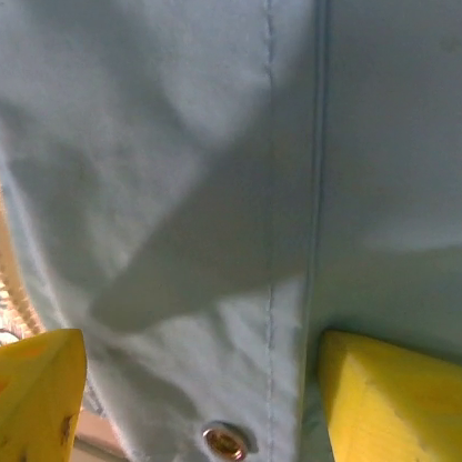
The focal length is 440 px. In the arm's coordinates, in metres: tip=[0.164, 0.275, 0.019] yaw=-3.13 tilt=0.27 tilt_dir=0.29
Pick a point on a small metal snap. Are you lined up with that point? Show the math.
Small metal snap: pixel (224, 441)
Where the gripper would land: (202, 351)
Offset right in the image: about 0.007 m
Offset up in the image: about -0.027 m
Image right, in the arm's axes = (cos(yaw), sin(yaw)) = (cos(-3.13), sin(-3.13)) = (-1.000, -0.012)
Image up, in the arm's axes = (-sin(yaw), cos(yaw)) = (0.012, -1.000)
Move = offset right * image right + offset up * image up = 0.007 * (-1.000, -0.012) + (-0.027) * (0.012, -1.000) = (-0.007, 0.027) m
Goal = tip + move = (0.164, 0.275) + (-0.007, 0.027) = (0.157, 0.302) m
Length of the move = sqrt((-0.007)^2 + 0.027^2) = 0.028 m
Lined up (within 0.02 m)? 0.028 >= 0.02, so no
